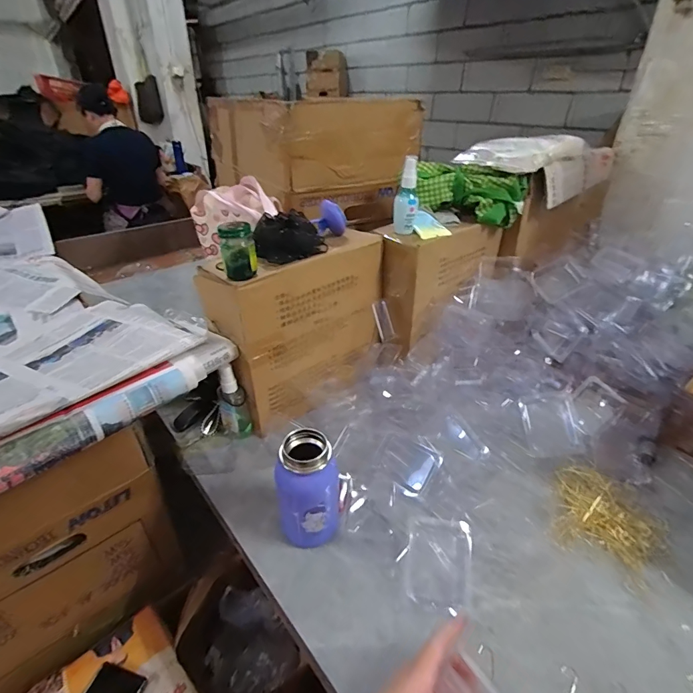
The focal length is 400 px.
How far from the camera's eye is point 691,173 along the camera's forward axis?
0.835m

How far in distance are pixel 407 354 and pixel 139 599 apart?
2.130 ft

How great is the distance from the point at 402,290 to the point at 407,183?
0.174 meters

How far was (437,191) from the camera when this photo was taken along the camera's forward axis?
29.69 inches

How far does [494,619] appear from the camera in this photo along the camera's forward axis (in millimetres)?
427

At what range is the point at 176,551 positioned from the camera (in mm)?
732

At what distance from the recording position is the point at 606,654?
1.327ft

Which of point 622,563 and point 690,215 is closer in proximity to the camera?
point 622,563

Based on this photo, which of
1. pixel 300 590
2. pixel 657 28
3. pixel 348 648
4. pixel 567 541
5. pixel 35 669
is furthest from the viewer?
pixel 657 28

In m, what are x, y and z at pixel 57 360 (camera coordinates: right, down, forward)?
(-0.408, 0.019, 0.565)

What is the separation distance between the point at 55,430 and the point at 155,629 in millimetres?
469

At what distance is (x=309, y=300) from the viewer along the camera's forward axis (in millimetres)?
615

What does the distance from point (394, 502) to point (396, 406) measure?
20.3 centimetres

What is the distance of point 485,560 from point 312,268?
1.499 feet

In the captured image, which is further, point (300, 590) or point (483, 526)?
point (483, 526)

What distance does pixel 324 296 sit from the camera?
2.083ft

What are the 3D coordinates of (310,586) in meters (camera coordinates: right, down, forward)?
(-0.042, 0.274, 0.455)

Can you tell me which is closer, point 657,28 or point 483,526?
point 483,526

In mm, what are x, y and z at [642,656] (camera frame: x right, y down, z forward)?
(298, 312, 402)

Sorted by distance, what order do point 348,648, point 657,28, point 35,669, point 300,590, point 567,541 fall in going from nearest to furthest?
point 348,648 < point 300,590 < point 567,541 < point 35,669 < point 657,28

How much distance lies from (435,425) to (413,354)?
136 millimetres

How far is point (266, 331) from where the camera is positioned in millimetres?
580

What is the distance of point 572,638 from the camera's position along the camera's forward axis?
41.5 centimetres
